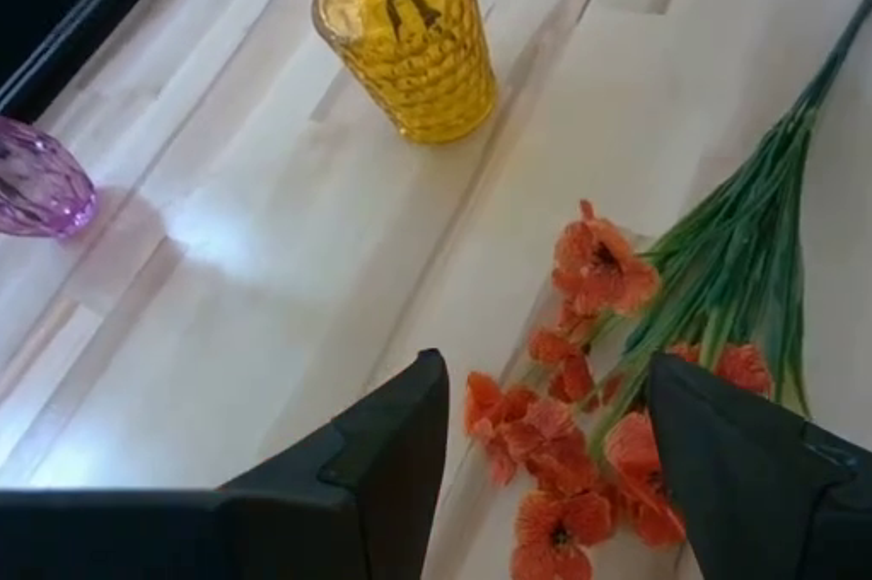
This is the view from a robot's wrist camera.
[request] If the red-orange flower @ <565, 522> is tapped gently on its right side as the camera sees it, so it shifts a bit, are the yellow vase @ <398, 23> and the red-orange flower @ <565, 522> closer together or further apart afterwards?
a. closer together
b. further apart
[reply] a. closer together
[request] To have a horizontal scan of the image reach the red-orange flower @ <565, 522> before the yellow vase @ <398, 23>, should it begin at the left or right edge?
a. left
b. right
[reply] b. right
